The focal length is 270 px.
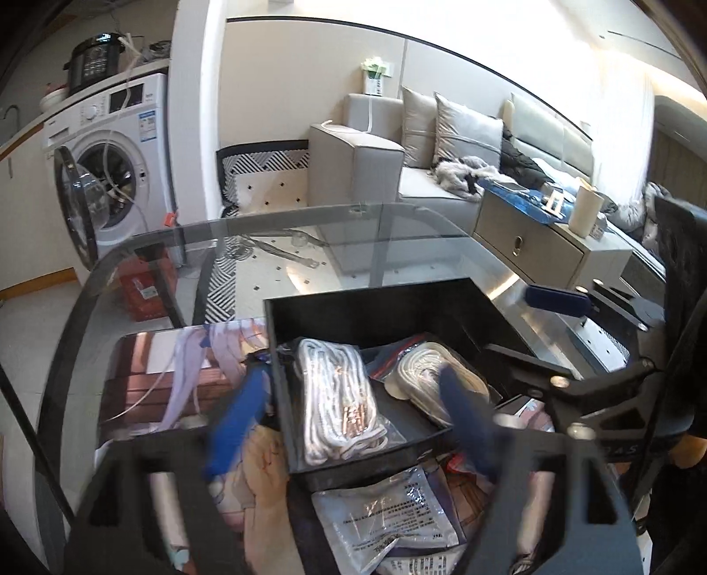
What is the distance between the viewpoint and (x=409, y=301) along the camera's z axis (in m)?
0.22

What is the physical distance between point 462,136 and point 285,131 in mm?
955

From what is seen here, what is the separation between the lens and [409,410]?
0.659ft

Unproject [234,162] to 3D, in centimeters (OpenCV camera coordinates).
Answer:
(-64.9, -72.6, 127.9)

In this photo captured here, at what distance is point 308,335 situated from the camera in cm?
21.0

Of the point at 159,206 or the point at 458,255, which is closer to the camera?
the point at 458,255

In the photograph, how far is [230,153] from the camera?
1.24 m

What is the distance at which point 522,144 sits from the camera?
61.27 inches

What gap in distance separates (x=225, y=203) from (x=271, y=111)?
0.59 metres

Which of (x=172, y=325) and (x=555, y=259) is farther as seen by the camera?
(x=555, y=259)

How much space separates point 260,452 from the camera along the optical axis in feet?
0.54

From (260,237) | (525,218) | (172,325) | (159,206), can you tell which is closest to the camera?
(172,325)

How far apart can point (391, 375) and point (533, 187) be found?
1626 mm

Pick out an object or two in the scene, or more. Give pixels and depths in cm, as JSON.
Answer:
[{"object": "silver foil packet", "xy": [389, 527], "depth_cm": 12.6}, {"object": "long coil", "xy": [336, 398], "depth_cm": 17.2}, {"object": "rounder coil", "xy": [429, 381], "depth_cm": 20.2}, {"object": "illustrated mat", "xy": [186, 367], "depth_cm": 20.8}, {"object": "black tray", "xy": [354, 310], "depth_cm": 20.9}]

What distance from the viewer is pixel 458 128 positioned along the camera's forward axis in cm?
110.9

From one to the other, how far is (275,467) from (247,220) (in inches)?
16.26

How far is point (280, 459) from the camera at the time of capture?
0.533 ft

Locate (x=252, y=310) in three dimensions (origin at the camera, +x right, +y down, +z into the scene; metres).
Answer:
(-0.109, 0.018, 0.285)
